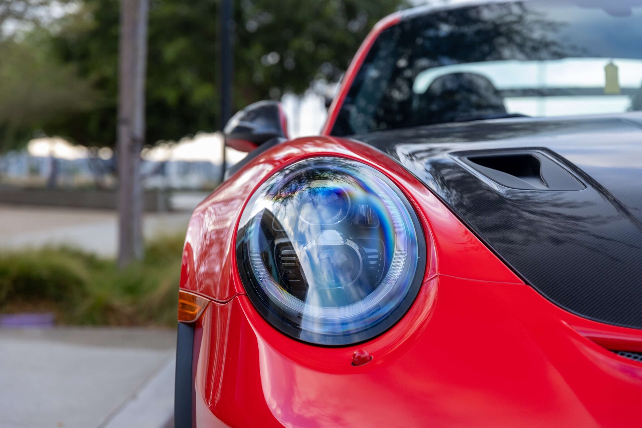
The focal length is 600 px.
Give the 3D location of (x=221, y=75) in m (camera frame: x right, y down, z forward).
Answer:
(-1.12, -1.56, 6.70)

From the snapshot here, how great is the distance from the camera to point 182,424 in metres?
1.13

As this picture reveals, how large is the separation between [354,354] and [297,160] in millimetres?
455

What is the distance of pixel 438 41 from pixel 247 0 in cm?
1116

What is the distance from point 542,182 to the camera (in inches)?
47.1

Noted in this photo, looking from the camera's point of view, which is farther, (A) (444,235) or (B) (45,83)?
(B) (45,83)

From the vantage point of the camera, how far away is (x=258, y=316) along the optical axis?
105cm

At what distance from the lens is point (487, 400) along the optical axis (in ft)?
2.96

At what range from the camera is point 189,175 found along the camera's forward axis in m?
40.6

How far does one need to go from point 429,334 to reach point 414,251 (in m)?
0.16

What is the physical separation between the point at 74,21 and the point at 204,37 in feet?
17.8

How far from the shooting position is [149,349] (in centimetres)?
375

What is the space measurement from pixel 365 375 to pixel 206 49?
12.7m

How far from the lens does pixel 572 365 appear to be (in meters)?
0.92

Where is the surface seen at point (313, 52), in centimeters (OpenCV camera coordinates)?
(-17, -355, 1309)

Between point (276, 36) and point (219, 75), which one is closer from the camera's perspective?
point (219, 75)

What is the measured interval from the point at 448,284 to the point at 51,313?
13.5 feet

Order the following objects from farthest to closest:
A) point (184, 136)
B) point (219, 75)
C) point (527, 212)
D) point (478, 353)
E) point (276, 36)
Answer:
point (184, 136)
point (276, 36)
point (219, 75)
point (527, 212)
point (478, 353)

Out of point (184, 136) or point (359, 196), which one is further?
point (184, 136)

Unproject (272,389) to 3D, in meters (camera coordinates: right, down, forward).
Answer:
(-0.08, 0.28, 0.96)

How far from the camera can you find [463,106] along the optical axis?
239 centimetres

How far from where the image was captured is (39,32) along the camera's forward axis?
12.3 metres

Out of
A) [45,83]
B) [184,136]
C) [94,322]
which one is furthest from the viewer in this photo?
[184,136]
